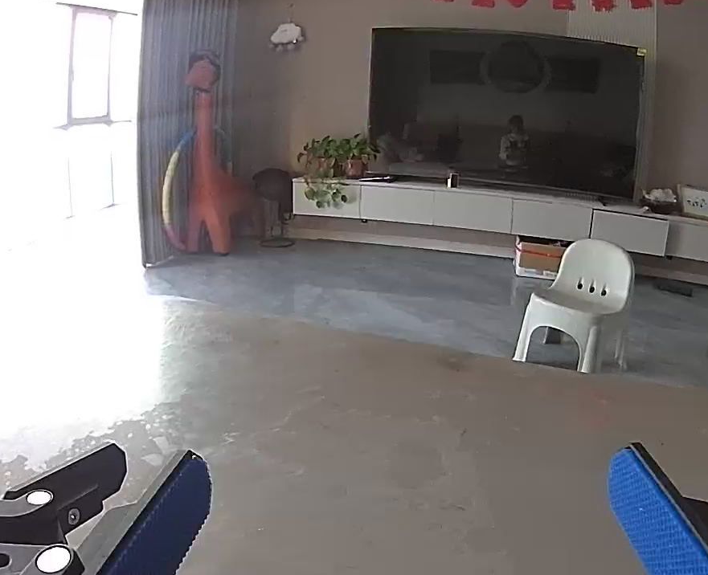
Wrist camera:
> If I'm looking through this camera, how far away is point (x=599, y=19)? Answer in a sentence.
Measured from the camera, point (x=599, y=19) is 2.4 metres away.
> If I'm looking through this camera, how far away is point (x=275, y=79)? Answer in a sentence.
Measured from the camera, point (x=275, y=79) is 3.2 metres away.
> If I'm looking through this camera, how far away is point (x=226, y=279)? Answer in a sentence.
Measured from the camera, point (x=226, y=279) is 2.6 metres away.
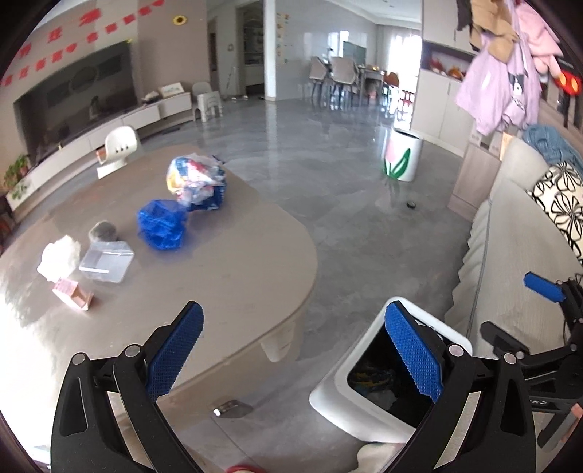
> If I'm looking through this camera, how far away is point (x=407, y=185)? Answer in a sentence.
Measured from the camera, point (x=407, y=185) is 1.2 metres away.
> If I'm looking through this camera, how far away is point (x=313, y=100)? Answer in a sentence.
Measured from the camera, point (x=313, y=100) is 3.6 metres away.
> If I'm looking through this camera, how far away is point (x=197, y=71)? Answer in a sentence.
Measured from the camera, point (x=197, y=71) is 2.2 metres away.
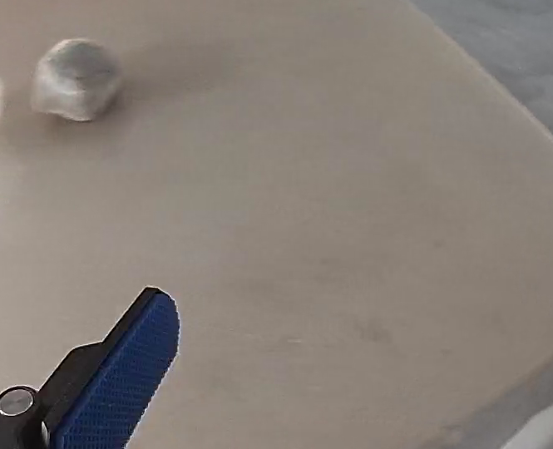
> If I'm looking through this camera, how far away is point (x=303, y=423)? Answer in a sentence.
Measured from the camera, point (x=303, y=423) is 0.2 metres away.
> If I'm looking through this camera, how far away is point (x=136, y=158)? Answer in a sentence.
Measured from the camera, point (x=136, y=158) is 0.3 metres away.
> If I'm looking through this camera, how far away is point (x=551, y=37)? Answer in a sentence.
Measured from the camera, point (x=551, y=37) is 1.1 metres away.
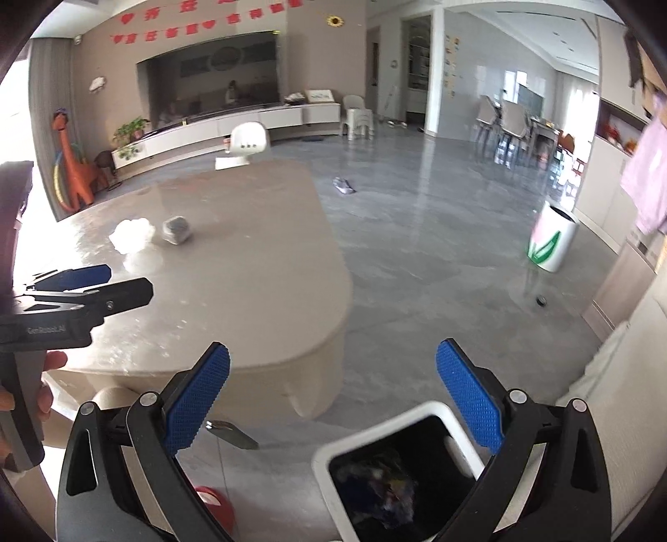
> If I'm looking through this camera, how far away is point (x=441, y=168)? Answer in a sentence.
Measured from the camera, point (x=441, y=168) is 2.1 metres away.
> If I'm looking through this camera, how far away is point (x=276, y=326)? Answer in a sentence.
Measured from the camera, point (x=276, y=326) is 0.3 metres away.
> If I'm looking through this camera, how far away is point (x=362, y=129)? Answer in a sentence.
Measured from the camera, point (x=362, y=129) is 2.7 metres away.
